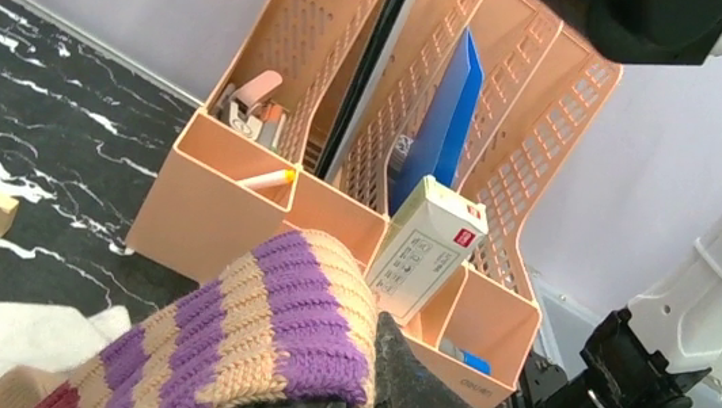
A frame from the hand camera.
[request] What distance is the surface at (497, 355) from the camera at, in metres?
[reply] 0.51m
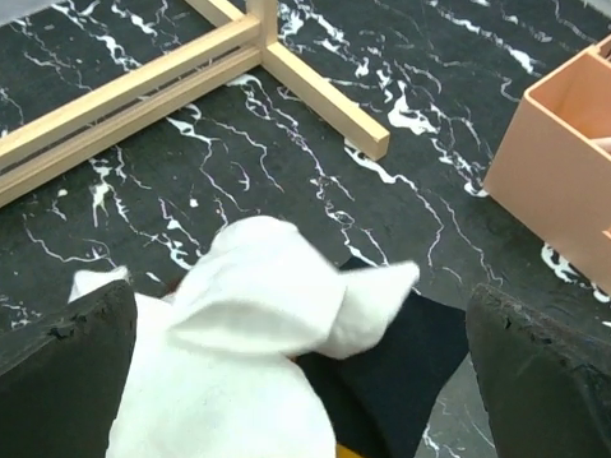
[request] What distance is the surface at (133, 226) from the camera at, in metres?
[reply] 0.36m
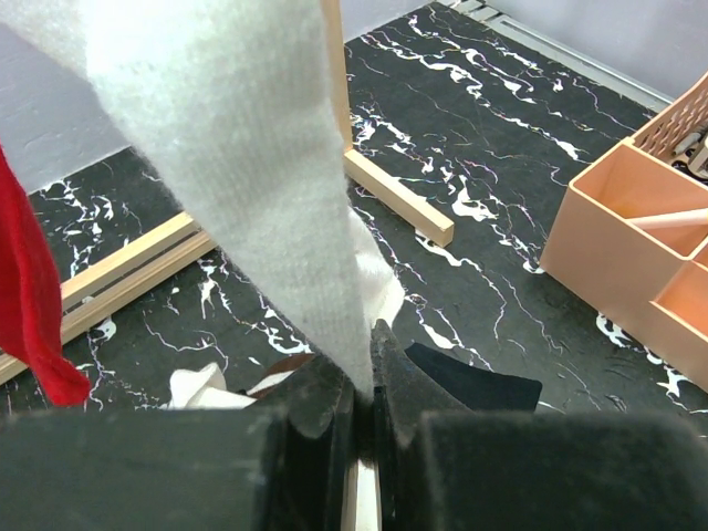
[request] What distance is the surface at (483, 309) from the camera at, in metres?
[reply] 0.36m
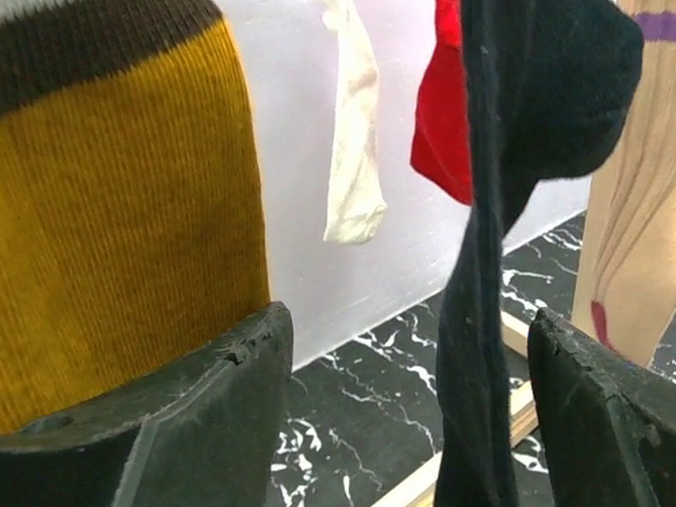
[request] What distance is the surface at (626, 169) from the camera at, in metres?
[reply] 0.29m
